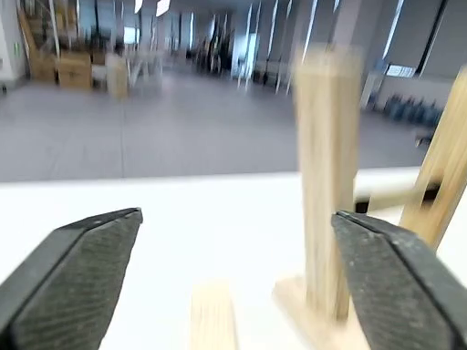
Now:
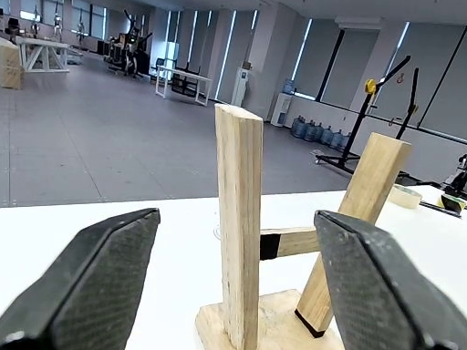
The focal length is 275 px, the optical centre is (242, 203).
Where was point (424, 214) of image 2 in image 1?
out of view
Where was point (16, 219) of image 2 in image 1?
[132, 192]
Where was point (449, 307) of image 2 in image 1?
on the gripper
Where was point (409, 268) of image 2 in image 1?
on the gripper
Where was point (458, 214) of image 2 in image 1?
out of view
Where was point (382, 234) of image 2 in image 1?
on the gripper
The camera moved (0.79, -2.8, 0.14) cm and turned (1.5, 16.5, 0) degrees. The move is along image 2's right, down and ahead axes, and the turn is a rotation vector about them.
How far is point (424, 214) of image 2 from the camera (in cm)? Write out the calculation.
In image 1: out of view, so can't triangulate
Depth: about 90.8 cm
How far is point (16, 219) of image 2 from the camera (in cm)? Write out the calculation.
In image 1: (132, 192)
Lens distortion: small
With the camera's turn undone = (132, 192) rotated by (-1.5, -16.5, 0) degrees = (25, 198)
Disparity in y = 198 - 219 = -21 px
Pixels from centre = 198 - 203 = -5 px
Depth = (focal length * move down - pixels from centre * move ahead) / disparity = (275 * (-2.8) - (-5) * 0.14) / (-21) = (-770 - (-0.7)) / (-21) = -769.3 / (-21) = 36.6 cm
